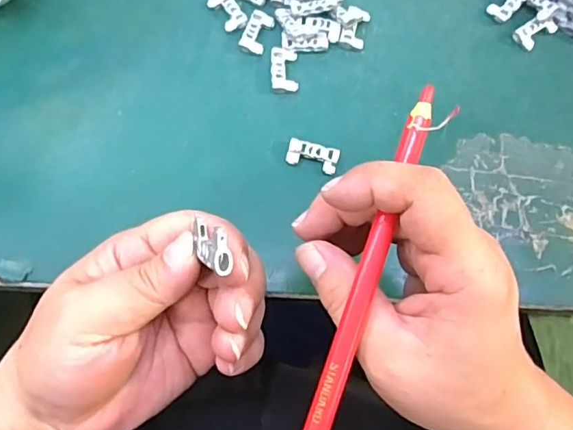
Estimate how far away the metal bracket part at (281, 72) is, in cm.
33.4
